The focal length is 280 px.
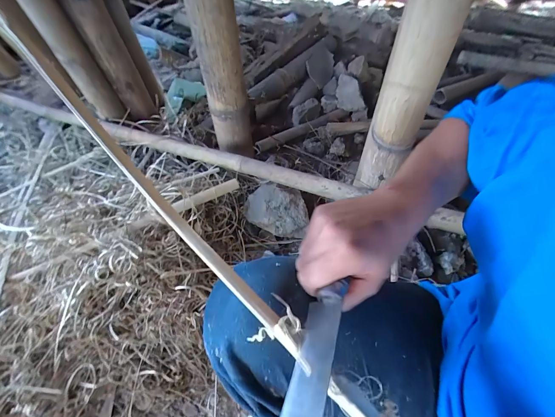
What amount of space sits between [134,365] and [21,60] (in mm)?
1614

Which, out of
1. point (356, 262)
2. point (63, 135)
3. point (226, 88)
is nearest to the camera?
point (356, 262)

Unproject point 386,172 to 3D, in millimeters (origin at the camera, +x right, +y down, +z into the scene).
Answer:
(212, -70, 551)

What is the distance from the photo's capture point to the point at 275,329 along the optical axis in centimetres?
20.3

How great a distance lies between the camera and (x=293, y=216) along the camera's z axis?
2.437 ft

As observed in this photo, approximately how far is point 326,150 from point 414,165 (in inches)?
27.94

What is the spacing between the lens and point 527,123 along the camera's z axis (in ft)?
0.82

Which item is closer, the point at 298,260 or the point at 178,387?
the point at 298,260

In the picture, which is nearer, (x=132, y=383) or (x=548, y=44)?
(x=132, y=383)

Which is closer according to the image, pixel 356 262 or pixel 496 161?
pixel 356 262

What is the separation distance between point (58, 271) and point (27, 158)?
573mm

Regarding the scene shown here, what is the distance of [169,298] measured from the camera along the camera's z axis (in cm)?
58.2

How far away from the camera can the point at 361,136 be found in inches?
41.26

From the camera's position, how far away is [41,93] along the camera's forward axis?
53.36 inches

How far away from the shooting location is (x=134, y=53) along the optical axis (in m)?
0.96

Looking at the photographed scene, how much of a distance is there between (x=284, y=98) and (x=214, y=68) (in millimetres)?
524

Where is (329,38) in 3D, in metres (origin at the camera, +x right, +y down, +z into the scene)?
(0.235, -0.774, 1.290)

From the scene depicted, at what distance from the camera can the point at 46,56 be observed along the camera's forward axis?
0.81m

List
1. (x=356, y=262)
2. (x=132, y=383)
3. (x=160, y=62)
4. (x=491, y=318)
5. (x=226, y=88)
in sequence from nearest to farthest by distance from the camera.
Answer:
1. (x=356, y=262)
2. (x=491, y=318)
3. (x=132, y=383)
4. (x=226, y=88)
5. (x=160, y=62)

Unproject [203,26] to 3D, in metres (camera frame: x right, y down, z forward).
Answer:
(-0.150, -0.368, 0.572)

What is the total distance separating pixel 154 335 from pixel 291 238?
1.273 ft

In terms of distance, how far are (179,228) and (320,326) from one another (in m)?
0.13

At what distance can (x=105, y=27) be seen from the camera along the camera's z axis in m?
0.82
